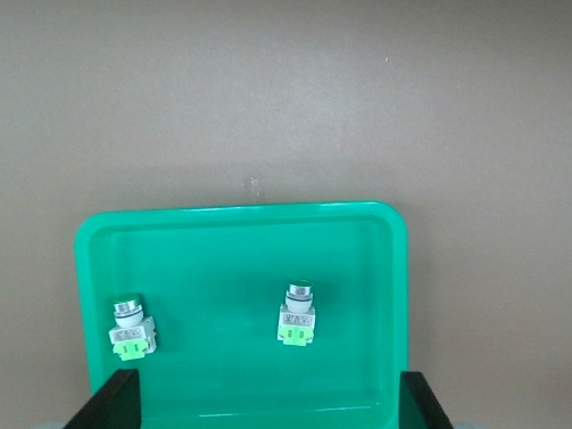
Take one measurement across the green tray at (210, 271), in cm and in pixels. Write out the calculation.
Actual size ≈ 32.9 cm
Opposite edges: (84, 335), (406, 321)
Size in pixels = √((406 − 84)² + (335 − 321)²) = 322 px
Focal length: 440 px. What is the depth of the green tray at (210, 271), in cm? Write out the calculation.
Depth = focal length × actual size / size in pixels = 440 × 32.9 / 322 = 45.0 cm
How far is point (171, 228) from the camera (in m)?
0.46
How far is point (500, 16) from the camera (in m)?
0.44
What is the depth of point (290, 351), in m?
0.49
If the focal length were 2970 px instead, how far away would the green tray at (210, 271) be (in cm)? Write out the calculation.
Depth = focal length × actual size / size in pixels = 2970 × 32.9 / 322 = 303.5 cm
